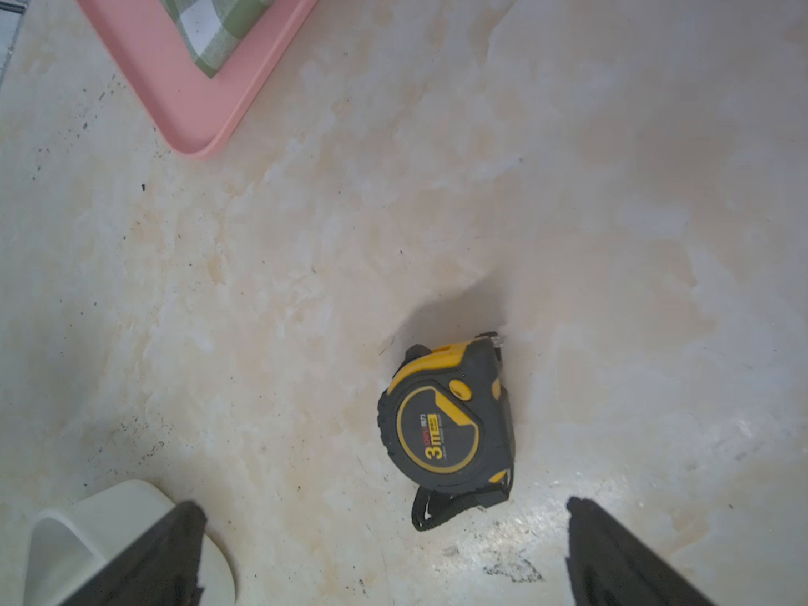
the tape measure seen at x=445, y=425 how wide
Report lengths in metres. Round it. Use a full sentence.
The physical width of the tape measure seen at x=445, y=425 comes out to 0.06 m.
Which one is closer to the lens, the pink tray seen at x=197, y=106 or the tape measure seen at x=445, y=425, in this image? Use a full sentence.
Out of the pink tray seen at x=197, y=106 and the tape measure seen at x=445, y=425, closest to the camera is the tape measure.
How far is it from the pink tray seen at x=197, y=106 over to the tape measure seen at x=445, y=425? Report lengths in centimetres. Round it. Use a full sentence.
As the crow flies, the pink tray seen at x=197, y=106 to the tape measure seen at x=445, y=425 is 24 cm.
